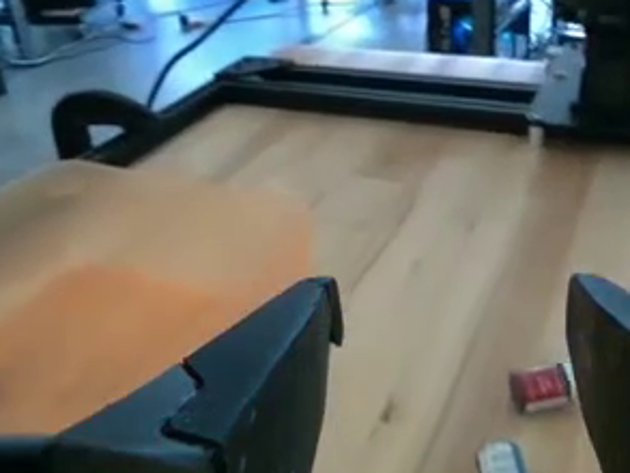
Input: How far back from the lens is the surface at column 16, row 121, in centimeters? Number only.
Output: 304.5
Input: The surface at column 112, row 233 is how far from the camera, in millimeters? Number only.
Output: 448
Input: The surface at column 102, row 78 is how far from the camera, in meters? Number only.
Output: 3.419
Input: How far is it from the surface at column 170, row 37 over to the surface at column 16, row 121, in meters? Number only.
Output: 1.142
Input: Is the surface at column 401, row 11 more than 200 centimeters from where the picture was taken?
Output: Yes.
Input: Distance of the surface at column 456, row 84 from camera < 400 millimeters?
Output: No.
